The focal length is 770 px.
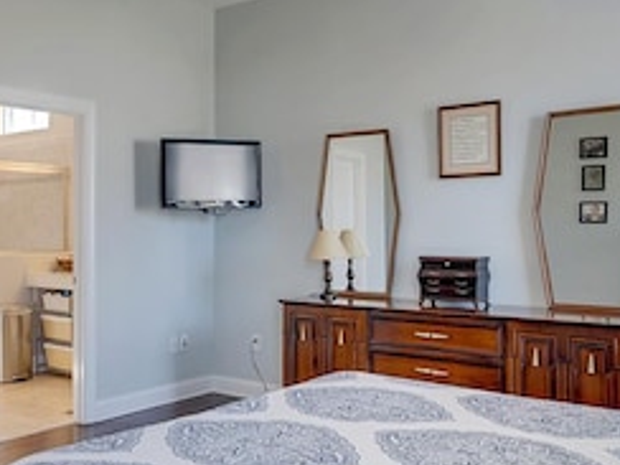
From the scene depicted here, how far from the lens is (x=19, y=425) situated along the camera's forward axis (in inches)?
174

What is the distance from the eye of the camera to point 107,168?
4.69m

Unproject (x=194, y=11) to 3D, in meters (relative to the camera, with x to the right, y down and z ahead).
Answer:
(-0.83, -1.55, 5.35)

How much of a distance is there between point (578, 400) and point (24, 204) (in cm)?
499

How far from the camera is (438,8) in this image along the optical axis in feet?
15.0

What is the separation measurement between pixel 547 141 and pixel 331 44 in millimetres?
1501

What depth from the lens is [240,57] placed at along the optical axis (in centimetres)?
539

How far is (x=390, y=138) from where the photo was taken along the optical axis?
4.76 meters

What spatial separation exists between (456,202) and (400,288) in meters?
0.61

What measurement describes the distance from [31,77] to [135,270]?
54.8 inches

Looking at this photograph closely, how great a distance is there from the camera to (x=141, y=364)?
4.92 m

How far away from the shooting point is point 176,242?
5.19m

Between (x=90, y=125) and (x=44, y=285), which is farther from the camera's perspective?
(x=44, y=285)

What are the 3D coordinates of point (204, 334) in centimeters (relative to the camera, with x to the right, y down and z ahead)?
(-77, 72, 542)

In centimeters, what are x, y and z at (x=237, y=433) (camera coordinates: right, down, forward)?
(-18, 48, 185)

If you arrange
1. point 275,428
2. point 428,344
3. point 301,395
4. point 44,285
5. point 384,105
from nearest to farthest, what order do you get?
point 275,428 → point 301,395 → point 428,344 → point 384,105 → point 44,285

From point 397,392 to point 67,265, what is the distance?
14.2 ft

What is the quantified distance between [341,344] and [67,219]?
10.3 feet

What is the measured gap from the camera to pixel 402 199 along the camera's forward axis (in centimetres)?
471

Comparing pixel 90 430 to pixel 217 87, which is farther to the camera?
pixel 217 87

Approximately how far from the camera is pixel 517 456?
1.74 metres

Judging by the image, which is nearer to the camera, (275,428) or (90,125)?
(275,428)

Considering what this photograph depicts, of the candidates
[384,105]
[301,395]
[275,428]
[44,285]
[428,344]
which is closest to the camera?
[275,428]
